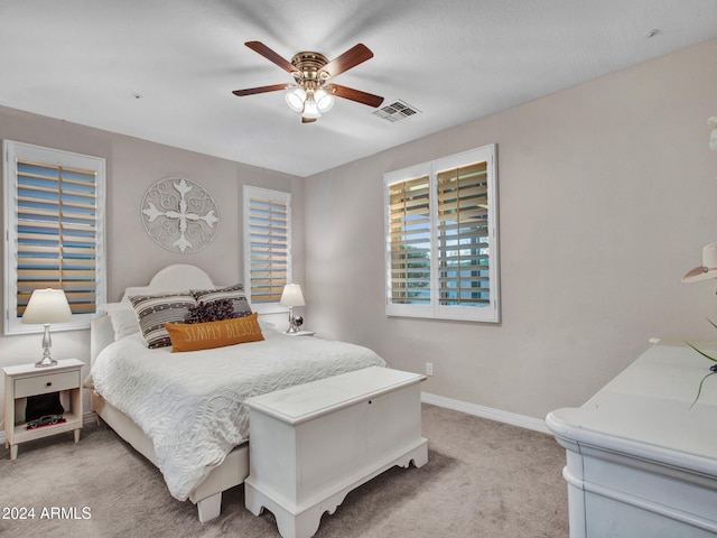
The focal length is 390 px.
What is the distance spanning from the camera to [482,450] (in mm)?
2656

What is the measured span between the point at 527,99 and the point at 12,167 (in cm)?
400

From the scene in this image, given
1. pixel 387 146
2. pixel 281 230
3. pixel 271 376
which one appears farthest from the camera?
pixel 281 230

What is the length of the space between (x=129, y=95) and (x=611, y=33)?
10.4 ft

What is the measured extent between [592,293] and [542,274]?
361 mm

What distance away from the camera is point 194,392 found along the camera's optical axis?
1921 mm

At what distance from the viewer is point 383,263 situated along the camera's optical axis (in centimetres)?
409

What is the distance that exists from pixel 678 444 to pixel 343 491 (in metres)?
1.60

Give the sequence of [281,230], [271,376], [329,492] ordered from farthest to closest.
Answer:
1. [281,230]
2. [271,376]
3. [329,492]

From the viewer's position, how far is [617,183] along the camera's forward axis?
2609mm

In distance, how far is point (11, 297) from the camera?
2947 millimetres

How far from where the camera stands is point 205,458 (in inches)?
70.8

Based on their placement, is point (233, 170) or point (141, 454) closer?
point (141, 454)

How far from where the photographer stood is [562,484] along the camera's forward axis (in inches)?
85.8

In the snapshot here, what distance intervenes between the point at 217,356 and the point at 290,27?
2.00 metres

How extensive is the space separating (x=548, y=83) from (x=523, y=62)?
1.36 ft

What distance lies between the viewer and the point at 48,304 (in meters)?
2.75

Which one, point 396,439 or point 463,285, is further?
point 463,285

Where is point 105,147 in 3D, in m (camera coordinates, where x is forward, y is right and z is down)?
(3.44, -2.25, -1.08)

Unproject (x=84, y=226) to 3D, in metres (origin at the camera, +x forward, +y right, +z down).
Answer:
(3.29, -2.34, -0.36)

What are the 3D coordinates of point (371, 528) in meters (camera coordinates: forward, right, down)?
(1.83, 0.06, 1.23)

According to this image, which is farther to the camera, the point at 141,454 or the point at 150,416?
the point at 141,454

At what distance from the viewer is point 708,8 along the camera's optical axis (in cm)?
199
